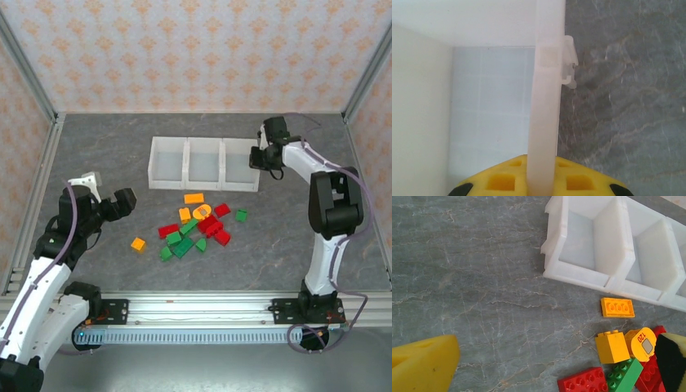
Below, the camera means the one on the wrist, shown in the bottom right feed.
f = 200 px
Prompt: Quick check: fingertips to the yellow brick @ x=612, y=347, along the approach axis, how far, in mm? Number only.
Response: 143

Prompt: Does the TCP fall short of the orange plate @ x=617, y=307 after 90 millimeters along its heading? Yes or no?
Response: yes

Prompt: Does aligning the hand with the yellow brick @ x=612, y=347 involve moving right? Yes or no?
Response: yes

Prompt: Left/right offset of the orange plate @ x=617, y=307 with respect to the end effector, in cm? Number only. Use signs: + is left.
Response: -10.9

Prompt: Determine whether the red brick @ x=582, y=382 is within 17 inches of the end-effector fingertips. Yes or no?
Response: yes

